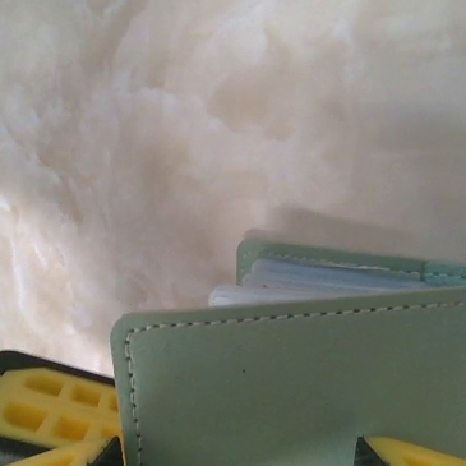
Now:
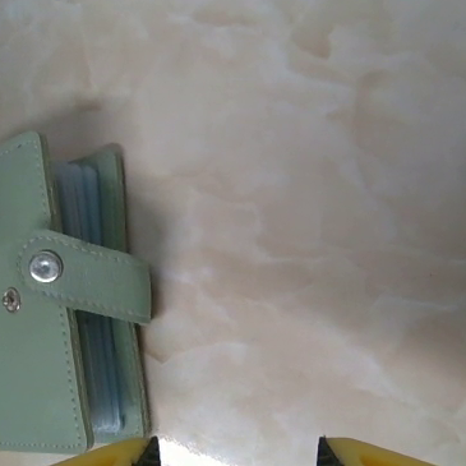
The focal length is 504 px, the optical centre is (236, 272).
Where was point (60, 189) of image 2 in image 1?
moved
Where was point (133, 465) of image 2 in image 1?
on the gripper
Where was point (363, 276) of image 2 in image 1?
out of view
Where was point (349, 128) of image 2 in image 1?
out of view
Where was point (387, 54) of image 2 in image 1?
out of view
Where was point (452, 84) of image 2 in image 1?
out of view
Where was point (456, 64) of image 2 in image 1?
out of view
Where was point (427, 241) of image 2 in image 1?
out of view
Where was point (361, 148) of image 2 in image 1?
out of view
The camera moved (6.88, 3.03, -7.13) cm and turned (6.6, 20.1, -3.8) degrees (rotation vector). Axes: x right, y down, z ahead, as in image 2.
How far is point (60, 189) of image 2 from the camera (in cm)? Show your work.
Same point in image 1: it moved, so can't triangulate
Depth by eye ~ 16.9 cm
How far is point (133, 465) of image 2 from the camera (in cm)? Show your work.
Same point in image 1: it moves with the camera, so can't triangulate
Depth by eye ~ 7.9 cm
